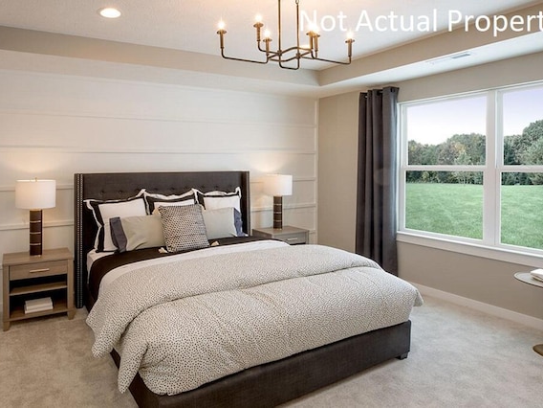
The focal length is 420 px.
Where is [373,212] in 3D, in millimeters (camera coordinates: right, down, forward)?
(1193, 95, 5014)

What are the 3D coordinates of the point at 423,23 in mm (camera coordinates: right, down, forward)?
(1188, -1414, 3363)

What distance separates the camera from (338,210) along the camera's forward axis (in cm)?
559

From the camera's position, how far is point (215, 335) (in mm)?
2151

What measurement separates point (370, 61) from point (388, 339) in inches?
107

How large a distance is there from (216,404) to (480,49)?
3.27 m

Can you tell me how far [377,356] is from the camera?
2848mm

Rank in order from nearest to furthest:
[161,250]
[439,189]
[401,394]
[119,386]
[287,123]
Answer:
1. [119,386]
2. [401,394]
3. [161,250]
4. [439,189]
5. [287,123]

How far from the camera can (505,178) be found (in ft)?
13.3

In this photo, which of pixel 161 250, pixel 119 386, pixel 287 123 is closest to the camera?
pixel 119 386

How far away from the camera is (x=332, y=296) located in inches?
105

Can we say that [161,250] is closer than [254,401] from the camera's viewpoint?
No

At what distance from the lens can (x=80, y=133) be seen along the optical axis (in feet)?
13.7

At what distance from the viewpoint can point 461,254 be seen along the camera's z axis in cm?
429

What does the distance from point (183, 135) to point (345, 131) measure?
6.72ft

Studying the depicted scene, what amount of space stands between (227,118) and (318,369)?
3.32 m

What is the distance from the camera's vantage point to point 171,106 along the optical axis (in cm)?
466

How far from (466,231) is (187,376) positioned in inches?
133

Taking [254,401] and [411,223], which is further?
[411,223]

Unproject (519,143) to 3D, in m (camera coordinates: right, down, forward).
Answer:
(2.26, -0.55, 3.93)

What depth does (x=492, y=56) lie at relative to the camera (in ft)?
12.3

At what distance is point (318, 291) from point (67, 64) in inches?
115

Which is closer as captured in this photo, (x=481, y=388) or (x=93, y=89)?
(x=481, y=388)
